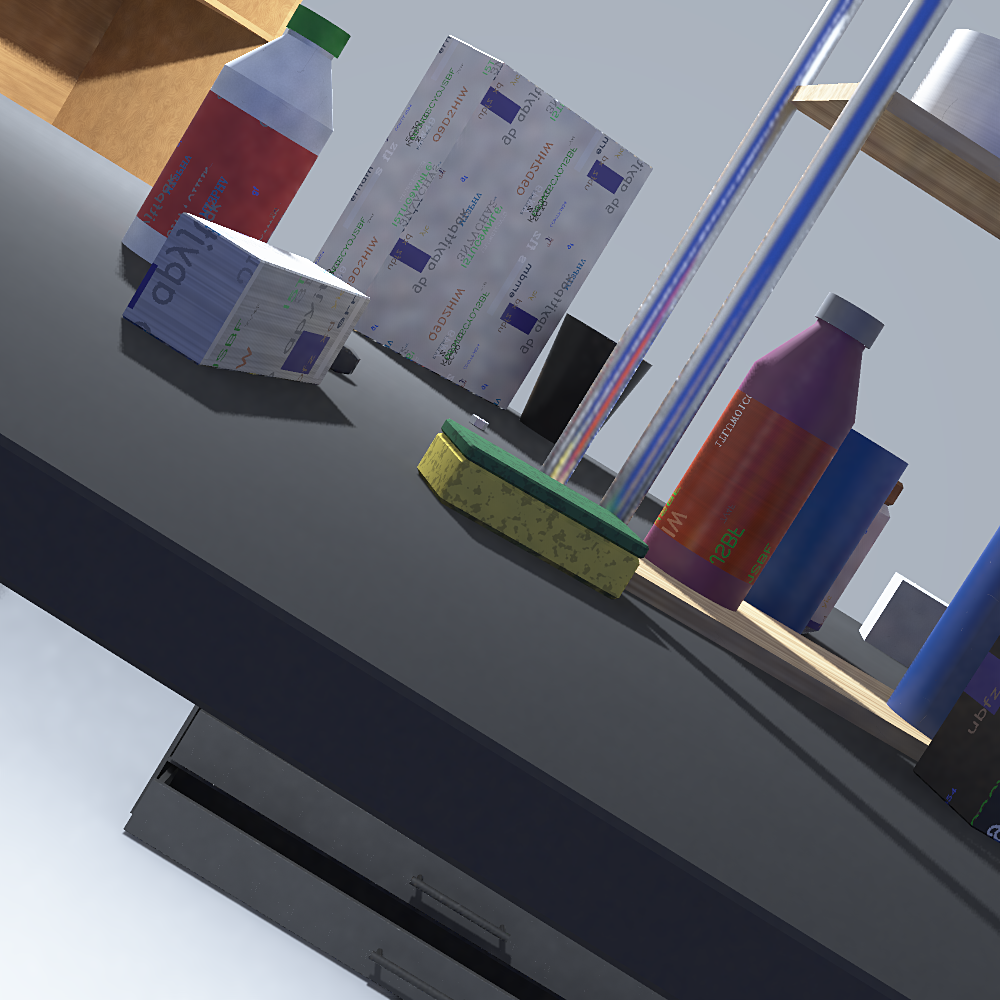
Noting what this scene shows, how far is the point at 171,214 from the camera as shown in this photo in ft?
3.595

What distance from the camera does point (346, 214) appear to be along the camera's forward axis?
4.885 ft

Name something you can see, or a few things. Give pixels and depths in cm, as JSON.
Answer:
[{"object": "bottle", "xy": [249, 139], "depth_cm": 108.9}, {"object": "box", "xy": [244, 304], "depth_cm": 84.2}]

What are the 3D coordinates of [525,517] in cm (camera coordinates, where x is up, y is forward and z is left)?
(-0.7, 87.3, -1.0)

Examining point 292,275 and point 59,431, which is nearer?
point 59,431

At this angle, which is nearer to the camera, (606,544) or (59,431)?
(59,431)

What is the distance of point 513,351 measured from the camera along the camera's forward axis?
1.551m

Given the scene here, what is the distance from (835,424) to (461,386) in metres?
0.547

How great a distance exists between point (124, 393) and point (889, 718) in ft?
1.472

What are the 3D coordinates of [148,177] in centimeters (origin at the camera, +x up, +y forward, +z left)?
(36.4, 251.2, 39.7)

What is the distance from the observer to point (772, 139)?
108.4 cm

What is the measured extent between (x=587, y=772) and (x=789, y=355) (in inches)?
20.45

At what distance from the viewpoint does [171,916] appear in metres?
2.537

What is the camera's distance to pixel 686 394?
93.5cm

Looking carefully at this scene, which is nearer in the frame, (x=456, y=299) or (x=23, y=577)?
(x=23, y=577)

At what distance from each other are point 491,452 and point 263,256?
0.386 ft

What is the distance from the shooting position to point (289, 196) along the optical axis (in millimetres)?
1115

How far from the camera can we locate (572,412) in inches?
60.55
